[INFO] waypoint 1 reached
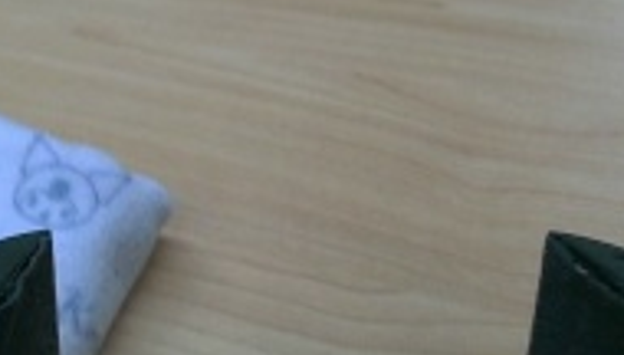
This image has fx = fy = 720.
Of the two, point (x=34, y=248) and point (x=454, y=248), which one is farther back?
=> Point (x=454, y=248).
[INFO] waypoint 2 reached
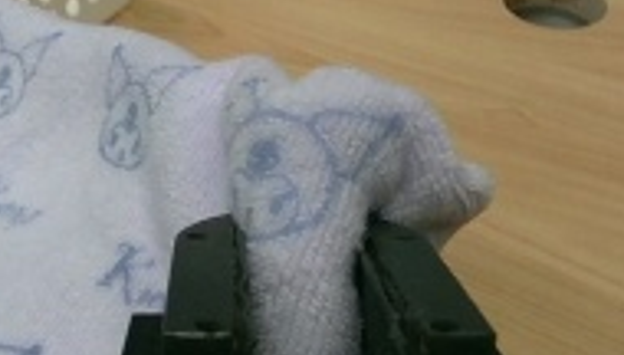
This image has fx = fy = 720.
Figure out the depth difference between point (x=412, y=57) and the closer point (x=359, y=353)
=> 25.5 cm.
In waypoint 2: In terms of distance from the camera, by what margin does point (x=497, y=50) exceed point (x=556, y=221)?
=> 8.0 cm.
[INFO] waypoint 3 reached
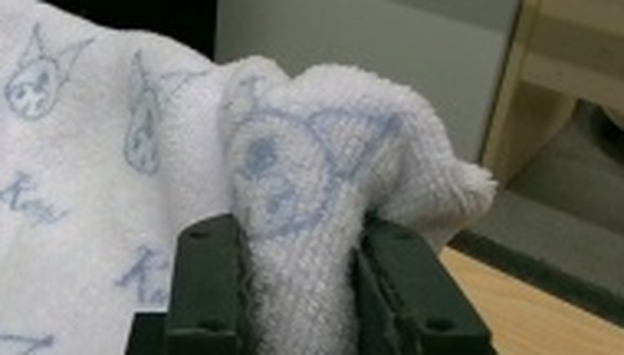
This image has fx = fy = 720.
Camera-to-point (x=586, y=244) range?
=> 154.4 cm.
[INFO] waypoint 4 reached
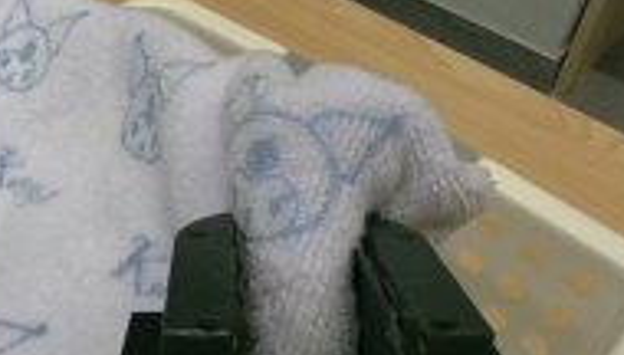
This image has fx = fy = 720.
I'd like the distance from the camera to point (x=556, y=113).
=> 39.4 cm.
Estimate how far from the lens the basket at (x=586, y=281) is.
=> 21.0 cm.
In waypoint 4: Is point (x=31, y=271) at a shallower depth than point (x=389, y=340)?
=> No.
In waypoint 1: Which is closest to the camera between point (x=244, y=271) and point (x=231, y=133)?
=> Point (x=244, y=271).
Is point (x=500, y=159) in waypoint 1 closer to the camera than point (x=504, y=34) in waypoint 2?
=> Yes.
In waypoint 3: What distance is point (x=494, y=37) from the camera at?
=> 142.2 cm.
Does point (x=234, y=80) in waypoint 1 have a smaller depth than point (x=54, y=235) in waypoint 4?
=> No.
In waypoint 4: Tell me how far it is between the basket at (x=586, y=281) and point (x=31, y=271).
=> 15.4 cm.
